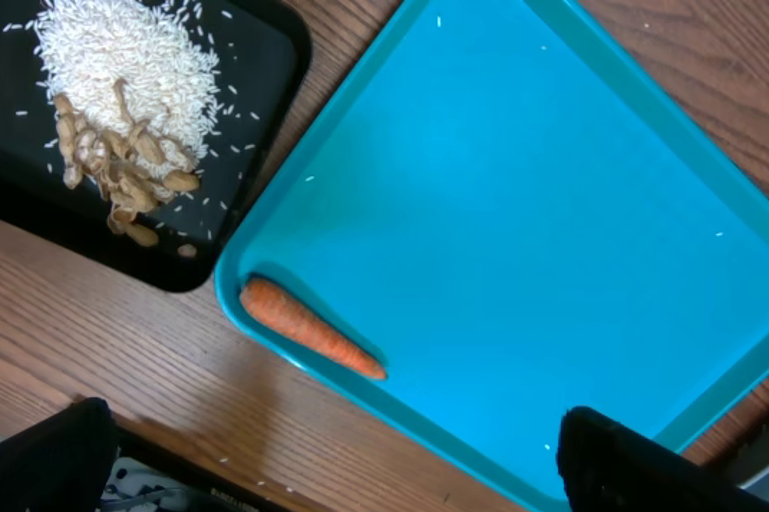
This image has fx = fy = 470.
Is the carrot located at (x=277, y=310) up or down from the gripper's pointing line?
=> Down
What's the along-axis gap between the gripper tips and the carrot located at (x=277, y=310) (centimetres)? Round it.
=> 20 centimetres
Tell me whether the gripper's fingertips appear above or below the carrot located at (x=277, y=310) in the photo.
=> Below
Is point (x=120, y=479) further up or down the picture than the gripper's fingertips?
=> Down
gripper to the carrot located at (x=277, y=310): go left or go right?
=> Left
